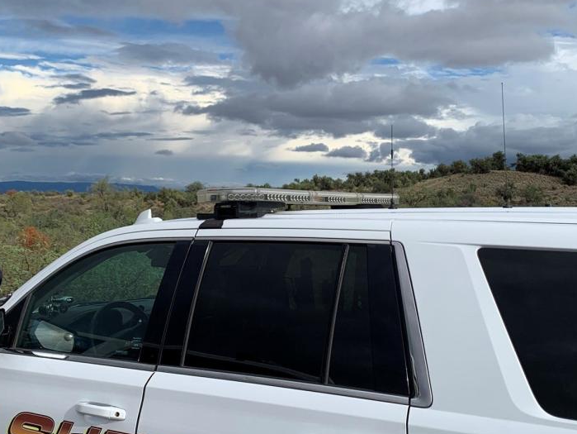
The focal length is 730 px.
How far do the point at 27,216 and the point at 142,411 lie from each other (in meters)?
17.9

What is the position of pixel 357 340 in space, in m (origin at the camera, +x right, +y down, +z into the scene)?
(0.24, 0.43, 2.65)

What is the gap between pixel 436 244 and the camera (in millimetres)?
2542

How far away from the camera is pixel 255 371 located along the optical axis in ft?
9.30

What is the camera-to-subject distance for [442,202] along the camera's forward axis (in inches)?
592

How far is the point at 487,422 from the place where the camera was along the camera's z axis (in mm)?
2268

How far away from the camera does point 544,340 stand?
228cm

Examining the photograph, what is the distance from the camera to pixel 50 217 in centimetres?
1865

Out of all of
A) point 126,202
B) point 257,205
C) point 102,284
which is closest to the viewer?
point 257,205

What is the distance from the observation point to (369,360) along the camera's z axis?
2.59m

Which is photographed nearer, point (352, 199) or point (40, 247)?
point (352, 199)

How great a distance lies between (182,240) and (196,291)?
0.26m

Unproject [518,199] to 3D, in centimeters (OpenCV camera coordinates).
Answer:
(570, -43, 1817)

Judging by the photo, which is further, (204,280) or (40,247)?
(40,247)

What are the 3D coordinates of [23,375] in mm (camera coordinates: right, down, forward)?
(-1196, 711, 3398)

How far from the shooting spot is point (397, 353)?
2.52 metres

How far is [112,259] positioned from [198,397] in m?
1.20

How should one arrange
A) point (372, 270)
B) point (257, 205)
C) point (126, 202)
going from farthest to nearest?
point (126, 202) > point (257, 205) > point (372, 270)

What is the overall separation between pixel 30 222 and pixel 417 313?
16.8m

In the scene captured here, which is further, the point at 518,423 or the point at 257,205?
the point at 257,205

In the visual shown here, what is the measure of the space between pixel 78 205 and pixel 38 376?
2443 centimetres

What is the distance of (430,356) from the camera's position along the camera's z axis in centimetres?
243

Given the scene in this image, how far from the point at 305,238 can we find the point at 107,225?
13566 millimetres
